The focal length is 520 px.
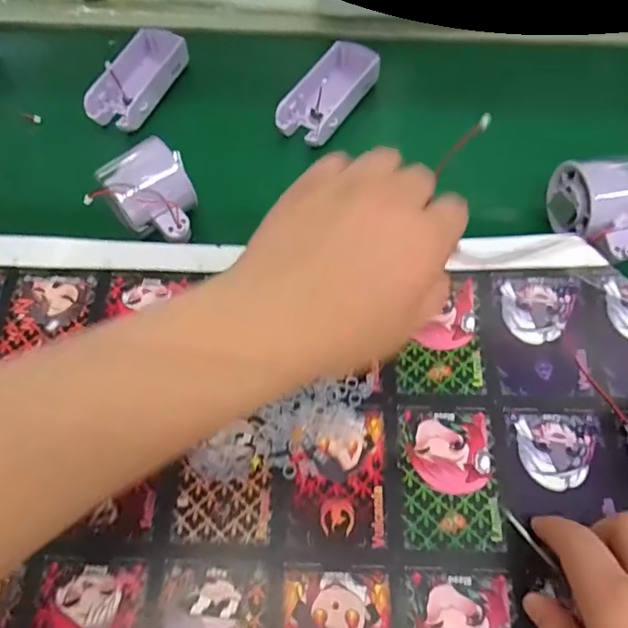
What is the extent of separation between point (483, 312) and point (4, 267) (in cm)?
34.3

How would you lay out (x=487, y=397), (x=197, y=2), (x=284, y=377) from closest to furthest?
(x=284, y=377)
(x=487, y=397)
(x=197, y=2)

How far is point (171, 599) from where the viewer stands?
0.937 feet

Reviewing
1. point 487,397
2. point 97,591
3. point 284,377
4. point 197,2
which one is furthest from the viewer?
point 197,2

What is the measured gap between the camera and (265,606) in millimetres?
285

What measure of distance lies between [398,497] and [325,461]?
4.8cm

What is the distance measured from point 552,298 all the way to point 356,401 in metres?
0.15

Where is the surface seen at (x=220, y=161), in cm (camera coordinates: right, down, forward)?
(-10.0, -16.3, 55.8)

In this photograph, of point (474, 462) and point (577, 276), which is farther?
point (577, 276)

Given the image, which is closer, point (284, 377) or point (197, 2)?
point (284, 377)

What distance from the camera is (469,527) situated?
0.30m

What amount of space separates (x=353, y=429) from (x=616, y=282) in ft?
0.66

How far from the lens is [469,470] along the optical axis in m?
0.31

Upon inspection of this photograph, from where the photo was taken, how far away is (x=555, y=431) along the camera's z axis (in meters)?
0.32

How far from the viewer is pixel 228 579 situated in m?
0.29

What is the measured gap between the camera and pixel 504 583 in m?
0.28

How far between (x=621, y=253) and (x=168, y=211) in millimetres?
325

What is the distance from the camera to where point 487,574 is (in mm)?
287

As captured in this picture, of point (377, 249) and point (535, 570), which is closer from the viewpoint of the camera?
point (377, 249)

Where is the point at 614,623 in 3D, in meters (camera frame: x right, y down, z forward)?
(0.121, 0.124, 0.210)

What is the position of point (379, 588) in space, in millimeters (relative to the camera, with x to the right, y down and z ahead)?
(36, 150, 287)

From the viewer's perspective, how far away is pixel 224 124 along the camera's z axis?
55.2 cm

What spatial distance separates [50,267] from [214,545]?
0.747 feet
